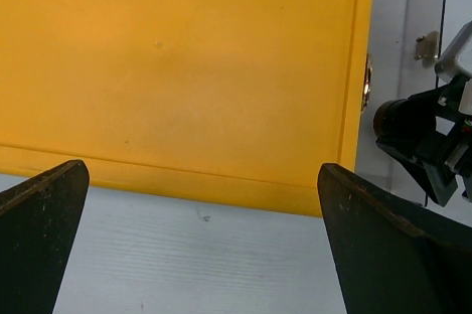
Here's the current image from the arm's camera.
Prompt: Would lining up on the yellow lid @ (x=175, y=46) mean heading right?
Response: No

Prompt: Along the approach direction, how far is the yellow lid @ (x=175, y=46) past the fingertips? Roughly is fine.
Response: Still 9 cm.

